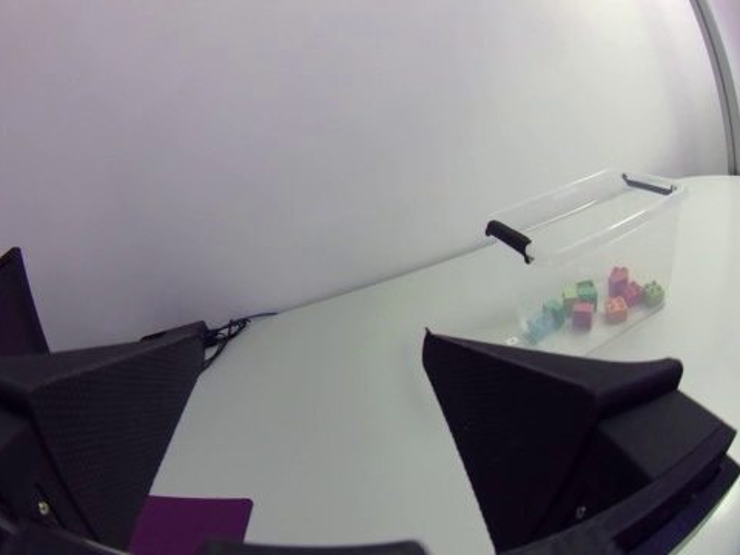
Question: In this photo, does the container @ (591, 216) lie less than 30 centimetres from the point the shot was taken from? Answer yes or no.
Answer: no

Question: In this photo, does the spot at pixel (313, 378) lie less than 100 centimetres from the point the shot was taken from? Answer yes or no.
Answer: yes

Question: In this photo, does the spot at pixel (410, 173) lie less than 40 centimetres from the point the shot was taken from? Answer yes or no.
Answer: no

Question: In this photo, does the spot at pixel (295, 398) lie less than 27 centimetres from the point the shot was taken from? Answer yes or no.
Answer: no

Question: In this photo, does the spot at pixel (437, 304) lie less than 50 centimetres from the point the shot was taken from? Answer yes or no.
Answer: no

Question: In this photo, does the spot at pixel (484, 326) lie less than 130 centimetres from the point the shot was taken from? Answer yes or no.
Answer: yes

